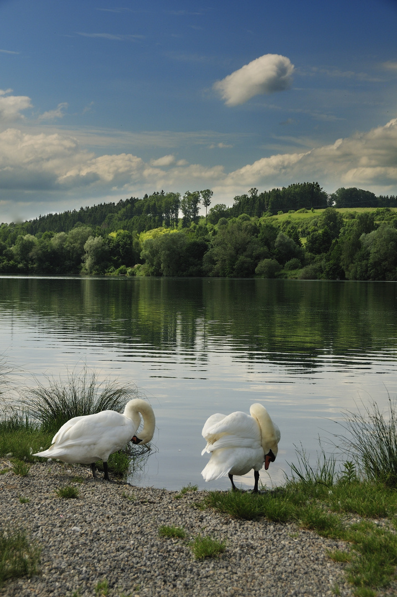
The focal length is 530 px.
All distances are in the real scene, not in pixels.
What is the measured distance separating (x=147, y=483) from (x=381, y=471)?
3724 mm

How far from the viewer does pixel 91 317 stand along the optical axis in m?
38.3

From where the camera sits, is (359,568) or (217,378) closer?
(359,568)

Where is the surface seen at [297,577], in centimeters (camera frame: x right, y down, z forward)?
(93, 264, 505)

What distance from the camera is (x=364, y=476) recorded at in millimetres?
8445

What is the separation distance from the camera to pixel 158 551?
5488mm

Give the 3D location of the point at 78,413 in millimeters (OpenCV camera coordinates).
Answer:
(-2414, 2330, 10797)

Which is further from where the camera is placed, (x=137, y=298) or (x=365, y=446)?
(x=137, y=298)

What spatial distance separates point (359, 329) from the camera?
33719mm

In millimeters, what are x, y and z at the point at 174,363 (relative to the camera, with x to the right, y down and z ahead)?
(-951, 2598, 21359)

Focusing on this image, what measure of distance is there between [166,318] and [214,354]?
48.4 ft

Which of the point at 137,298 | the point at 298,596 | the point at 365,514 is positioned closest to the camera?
the point at 298,596

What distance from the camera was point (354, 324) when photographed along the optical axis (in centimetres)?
3631

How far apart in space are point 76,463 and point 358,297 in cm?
5832

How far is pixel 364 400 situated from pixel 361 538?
1028cm

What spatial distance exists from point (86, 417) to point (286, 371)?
13.1 m

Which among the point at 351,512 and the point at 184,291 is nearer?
the point at 351,512

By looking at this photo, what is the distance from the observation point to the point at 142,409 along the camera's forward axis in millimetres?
8734

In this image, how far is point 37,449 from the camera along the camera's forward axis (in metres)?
8.91

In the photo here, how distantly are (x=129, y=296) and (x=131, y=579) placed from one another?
2281 inches

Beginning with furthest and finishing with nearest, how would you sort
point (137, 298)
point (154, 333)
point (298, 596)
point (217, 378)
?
point (137, 298)
point (154, 333)
point (217, 378)
point (298, 596)

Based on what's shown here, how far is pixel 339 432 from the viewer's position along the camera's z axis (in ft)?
40.3

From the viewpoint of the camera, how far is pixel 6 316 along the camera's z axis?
37.7 metres
